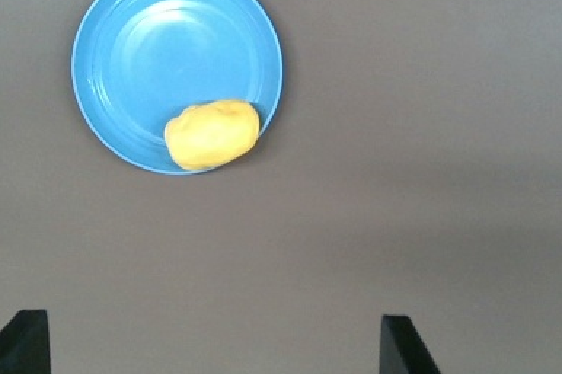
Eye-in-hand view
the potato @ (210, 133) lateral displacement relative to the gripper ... left: 2.8 cm
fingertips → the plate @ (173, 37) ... 41.6 cm
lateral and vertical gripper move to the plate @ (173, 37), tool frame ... left: 6.6 cm; up: 9.5 cm
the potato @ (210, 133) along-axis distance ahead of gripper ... 35.2 cm
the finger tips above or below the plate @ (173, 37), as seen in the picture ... below
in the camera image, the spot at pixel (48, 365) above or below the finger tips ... below
